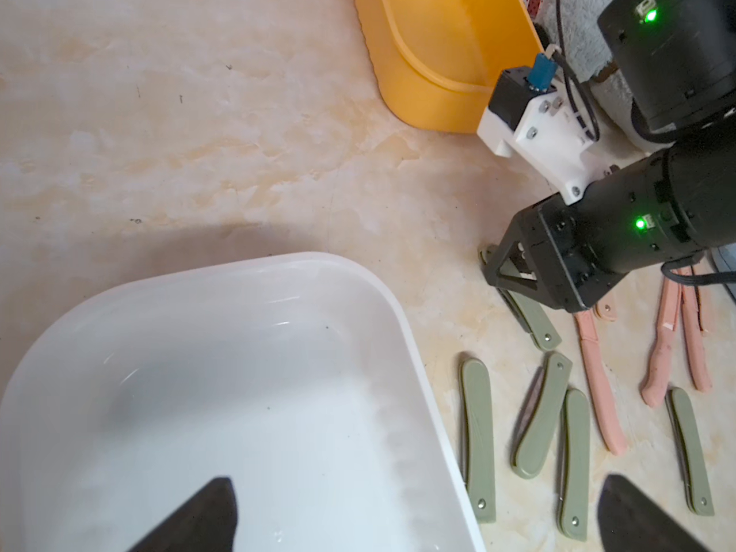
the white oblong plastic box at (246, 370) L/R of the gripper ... left
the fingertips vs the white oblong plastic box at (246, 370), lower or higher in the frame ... lower
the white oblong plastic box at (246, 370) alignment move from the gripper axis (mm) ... left: 99; down: 62
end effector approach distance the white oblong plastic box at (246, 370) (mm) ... 119
